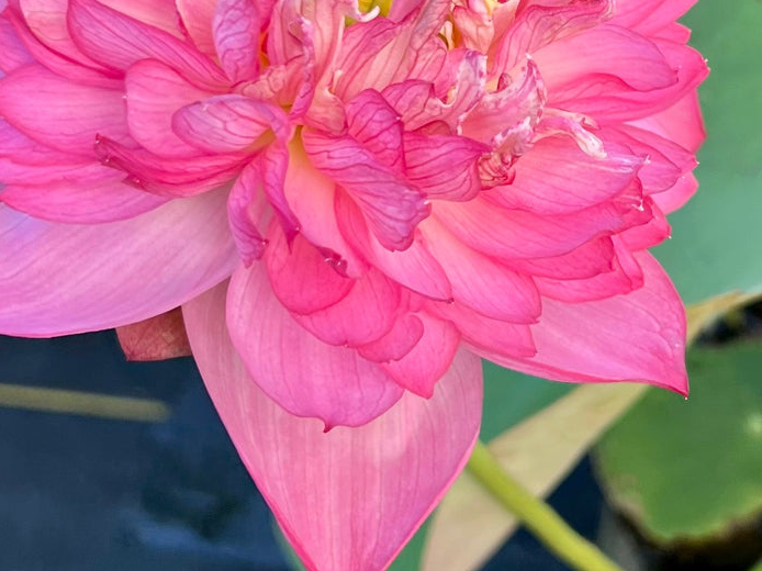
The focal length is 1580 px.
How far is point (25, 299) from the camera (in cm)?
27.1
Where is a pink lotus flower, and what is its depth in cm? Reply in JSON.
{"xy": [314, 104], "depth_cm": 26.7}
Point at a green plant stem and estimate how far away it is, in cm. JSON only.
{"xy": [576, 548], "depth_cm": 36.8}
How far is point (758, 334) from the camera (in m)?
0.44
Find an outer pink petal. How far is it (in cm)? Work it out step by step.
Pixel: (340, 462)
Edges: (190, 343), (426, 514)
Apparent span = sqrt((426 - 190)^2 + (514 - 343)^2) = 291 px
Physical span ≈ 5.1 cm
Distance = focal length * physical span / apparent span = 1580 * 5.1 / 291 = 27.7 cm
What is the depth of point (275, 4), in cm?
26.8
